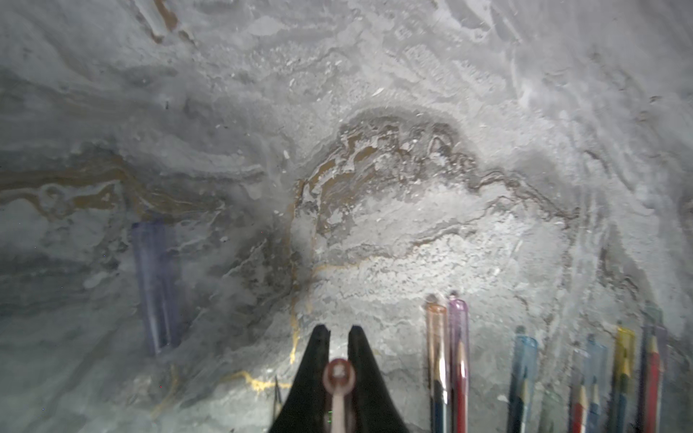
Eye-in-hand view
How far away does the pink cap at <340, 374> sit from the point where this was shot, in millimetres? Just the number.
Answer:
70
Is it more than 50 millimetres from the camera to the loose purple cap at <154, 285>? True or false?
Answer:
true
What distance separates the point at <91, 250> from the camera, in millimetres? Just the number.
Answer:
87
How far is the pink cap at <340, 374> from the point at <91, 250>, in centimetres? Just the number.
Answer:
9.7
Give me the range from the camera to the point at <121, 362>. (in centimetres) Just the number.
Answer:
9.0
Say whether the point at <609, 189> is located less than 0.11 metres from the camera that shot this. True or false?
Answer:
false
